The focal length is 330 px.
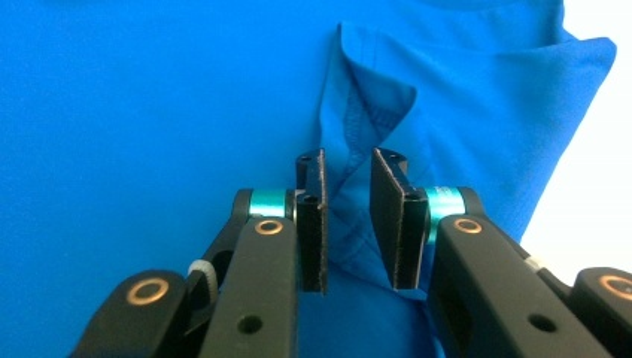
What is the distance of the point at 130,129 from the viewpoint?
12.8cm

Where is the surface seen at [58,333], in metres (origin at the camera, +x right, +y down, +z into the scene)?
(-0.086, 0.052, 0.107)

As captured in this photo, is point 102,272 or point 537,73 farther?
point 537,73

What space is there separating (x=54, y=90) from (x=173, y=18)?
0.06 meters

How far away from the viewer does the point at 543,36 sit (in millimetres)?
160

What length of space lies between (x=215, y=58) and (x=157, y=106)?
0.111 ft

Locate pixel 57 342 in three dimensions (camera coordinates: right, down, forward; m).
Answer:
(-0.085, 0.054, 0.107)

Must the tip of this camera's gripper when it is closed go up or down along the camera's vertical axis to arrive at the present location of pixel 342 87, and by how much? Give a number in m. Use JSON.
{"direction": "up", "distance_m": 0.045}

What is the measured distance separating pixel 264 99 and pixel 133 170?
5.9cm

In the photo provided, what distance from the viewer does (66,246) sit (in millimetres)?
113

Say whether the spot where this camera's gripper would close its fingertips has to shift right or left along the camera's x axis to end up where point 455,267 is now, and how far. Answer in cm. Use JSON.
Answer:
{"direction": "right", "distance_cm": 1.9}

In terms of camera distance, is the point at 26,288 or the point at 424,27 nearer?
the point at 26,288

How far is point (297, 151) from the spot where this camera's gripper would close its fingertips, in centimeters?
2.5

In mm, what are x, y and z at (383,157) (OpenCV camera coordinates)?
(21, -6, 98)

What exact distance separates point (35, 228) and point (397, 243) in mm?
124

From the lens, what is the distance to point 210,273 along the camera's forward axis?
0.214 ft

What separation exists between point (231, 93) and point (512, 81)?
0.401ft

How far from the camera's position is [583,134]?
0.479 ft

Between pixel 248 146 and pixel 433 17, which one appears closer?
pixel 248 146

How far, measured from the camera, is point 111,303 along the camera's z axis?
0.05 metres

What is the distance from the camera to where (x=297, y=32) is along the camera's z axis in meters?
0.16

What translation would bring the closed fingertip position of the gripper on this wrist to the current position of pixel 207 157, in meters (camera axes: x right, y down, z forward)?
(-0.051, -0.015, 0.016)

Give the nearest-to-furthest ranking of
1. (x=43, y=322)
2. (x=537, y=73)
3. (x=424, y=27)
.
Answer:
1. (x=43, y=322)
2. (x=537, y=73)
3. (x=424, y=27)

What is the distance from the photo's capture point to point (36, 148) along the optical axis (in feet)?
0.40

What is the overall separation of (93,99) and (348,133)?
0.10m

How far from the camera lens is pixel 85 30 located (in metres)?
0.15

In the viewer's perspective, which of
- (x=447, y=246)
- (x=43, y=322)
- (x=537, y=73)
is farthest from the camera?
(x=537, y=73)
